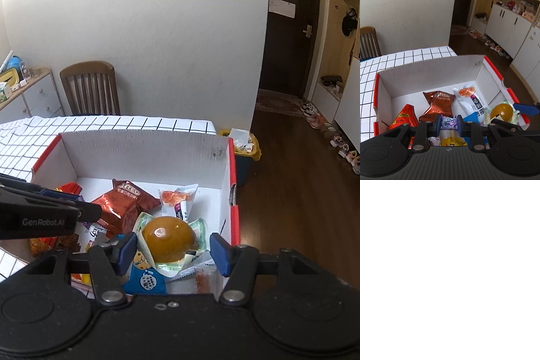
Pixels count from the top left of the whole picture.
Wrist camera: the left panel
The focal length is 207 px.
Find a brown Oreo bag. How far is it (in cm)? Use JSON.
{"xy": [123, 203], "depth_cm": 25.9}
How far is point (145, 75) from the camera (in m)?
1.014
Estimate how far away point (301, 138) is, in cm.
166.5
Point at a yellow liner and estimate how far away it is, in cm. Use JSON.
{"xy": [255, 152], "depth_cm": 107.8}
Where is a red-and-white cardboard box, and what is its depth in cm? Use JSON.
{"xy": [145, 150], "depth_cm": 30.0}
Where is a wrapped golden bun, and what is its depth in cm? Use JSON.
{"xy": [169, 238], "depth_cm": 12.9}
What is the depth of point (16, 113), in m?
0.798
